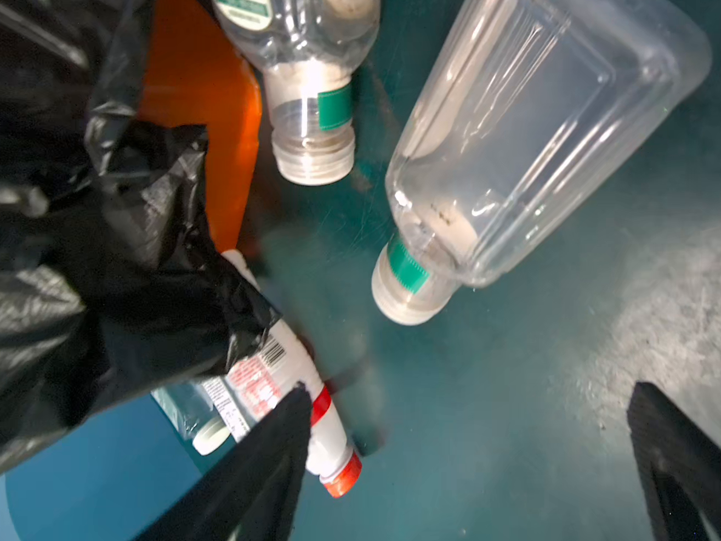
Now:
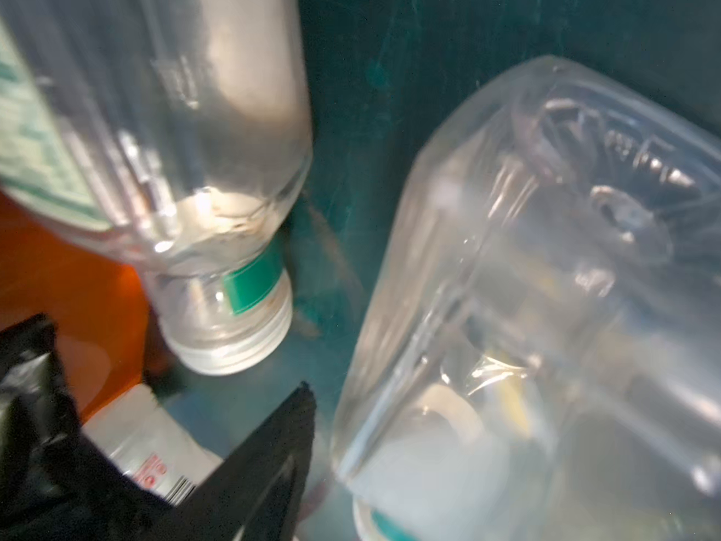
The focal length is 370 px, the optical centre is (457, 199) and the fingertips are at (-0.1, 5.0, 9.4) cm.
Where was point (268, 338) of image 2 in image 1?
[338, 165]
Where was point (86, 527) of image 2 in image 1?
[206, 290]
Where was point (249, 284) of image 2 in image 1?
[331, 108]
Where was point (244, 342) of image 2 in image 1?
[323, 157]
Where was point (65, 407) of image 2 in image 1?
[201, 212]
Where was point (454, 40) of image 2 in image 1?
out of view
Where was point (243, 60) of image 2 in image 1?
out of view
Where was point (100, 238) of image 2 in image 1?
[258, 40]
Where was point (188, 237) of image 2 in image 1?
[307, 41]
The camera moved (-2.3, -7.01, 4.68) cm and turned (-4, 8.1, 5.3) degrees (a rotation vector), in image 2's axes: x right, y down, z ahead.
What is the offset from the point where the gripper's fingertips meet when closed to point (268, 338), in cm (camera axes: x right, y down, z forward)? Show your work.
In image 1: (338, 165)
Lens distortion: small
Without the rotation = (338, 165) rotated by (4, -8.1, -5.3) degrees = (272, 150)
Shift in y = 150 − 338 = -188 px
Pixels from centre = 150 − 199 = -49 px
Depth = (focal length × move down − pixels from centre × move ahead) / shift = (370 × (-7.01) − (-49) × 4.68) / (-188) = (-2593.7 − (-229.32)) / (-188) = -2364.38 / (-188) = 12.6 cm
Right of the camera ≈ -6.4 cm
Down from the camera ≈ 4.5 cm
Offset = (right, down, depth) − fingertips = (-6.4, 4.5, 12.6) − (-0.1, 5.0, 9.4) = (-6.3, -0.5, 3.2) cm
Between the fingers? no
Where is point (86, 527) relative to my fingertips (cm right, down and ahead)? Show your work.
In image 1: (206, 290)
Lens distortion: small
Without the rotation = (206, 290) rotated by (4, -8.1, -5.3) degrees = (136, 299)
Shift in y = 299 − 527 = -228 px
Pixels from centre = 299 − 199 = 100 px
Depth = (focal length × move down − pixels from centre × move ahead) / shift = (370 × (-7.01) − 100 × 4.68) / (-228) = (-2593.7 − 468) / (-228) = -3061.7 / (-228) = 13.4 cm
Right of the camera ≈ -13.4 cm
Down from the camera ≈ 11.1 cm
Offset = (right, down, depth) − fingertips = (-13.4, 11.1, 13.4) − (-0.1, 5.0, 9.4) = (-13.3, 6.1, 4.0) cm
Between the fingers? no
